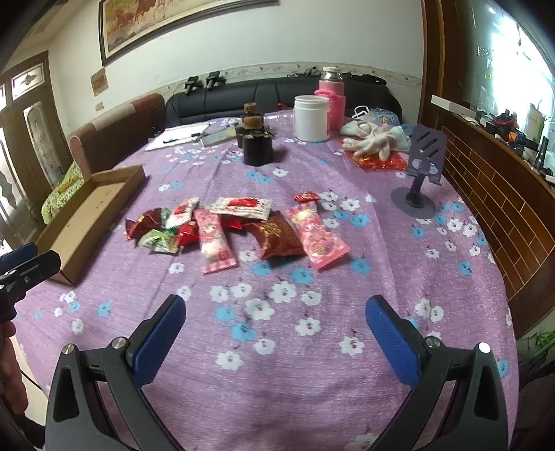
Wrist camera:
**Could you check if the point at 317,349 is closer to the camera than 7 centimeters? (Y/N)**
N.

**What's the length of the vector from the point at 256,370 to the point at 317,349?**
5.4 centimeters.

**Compute the depth of the point at 99,271 in camera coordinates.**
22.9 centimeters.

**closer to camera: the point at 332,318 or the point at 274,192?**
The point at 332,318.

**How much distance separates the camera from the point at 256,370?**
14.8 centimeters.

**What is the depth value of the point at 164,284?**
21.4 centimeters.

**How far does the point at 349,153 lie from the point of view of this shot?**
40.8 centimeters.

**distance the point at 99,271 and the point at 349,153**
50.3 centimeters.

